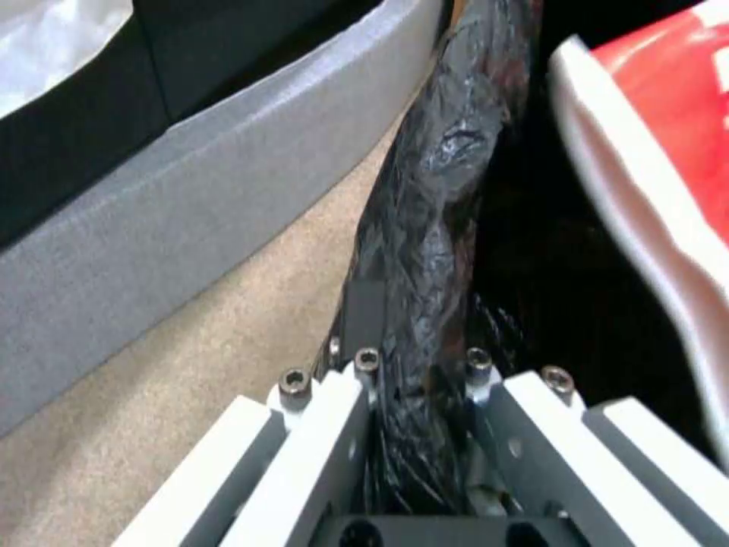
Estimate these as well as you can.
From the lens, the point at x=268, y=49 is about 49.0 cm away.
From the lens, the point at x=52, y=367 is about 42.5 cm away.
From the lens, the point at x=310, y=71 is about 52.5 cm away.
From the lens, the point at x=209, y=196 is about 47.3 cm away.
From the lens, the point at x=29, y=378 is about 41.0 cm away.
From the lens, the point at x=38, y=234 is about 34.7 cm away.
